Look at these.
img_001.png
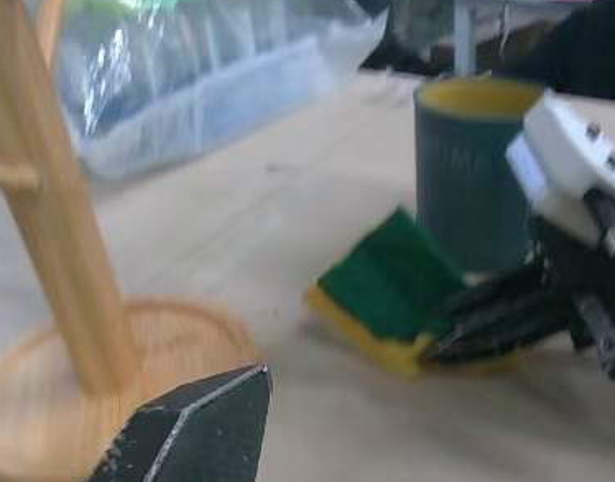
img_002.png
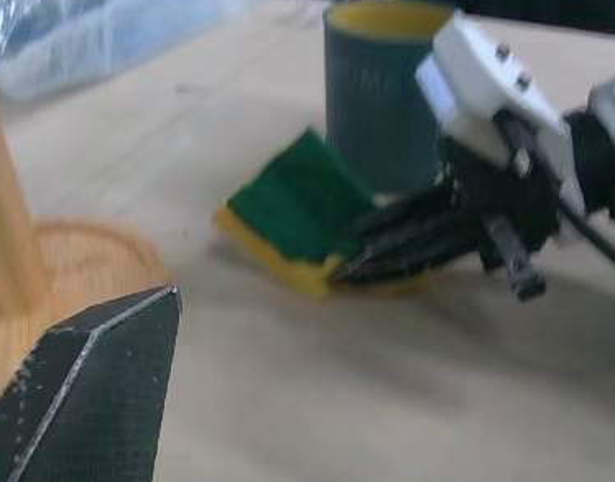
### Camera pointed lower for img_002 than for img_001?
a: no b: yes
b: yes

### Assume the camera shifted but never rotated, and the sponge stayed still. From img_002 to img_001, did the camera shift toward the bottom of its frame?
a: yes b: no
b: no

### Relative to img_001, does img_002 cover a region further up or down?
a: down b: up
a: down

